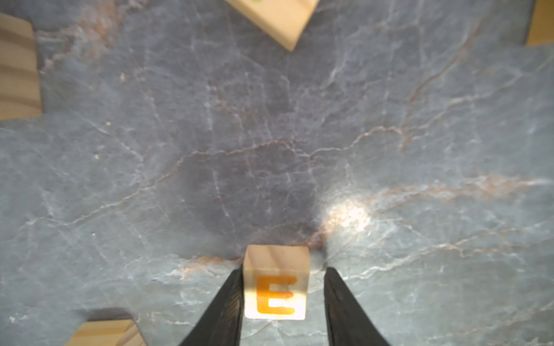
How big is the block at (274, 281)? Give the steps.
Actual size ~ 2.8 cm
Opposite edges: (244, 281), (307, 283)
Size in pixels = sqrt((307 - 244)**2 + (283 - 281)**2) = 63 px
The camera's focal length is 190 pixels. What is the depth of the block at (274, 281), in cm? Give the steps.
Depth = focal length * actual size / size in pixels = 190 * 2.8 / 63 = 8.4 cm
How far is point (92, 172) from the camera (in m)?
0.08
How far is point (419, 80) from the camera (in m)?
0.07
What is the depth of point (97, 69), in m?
0.07
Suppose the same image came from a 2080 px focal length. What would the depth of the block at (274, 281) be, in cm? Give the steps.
Depth = focal length * actual size / size in pixels = 2080 * 2.8 / 63 = 92.4 cm
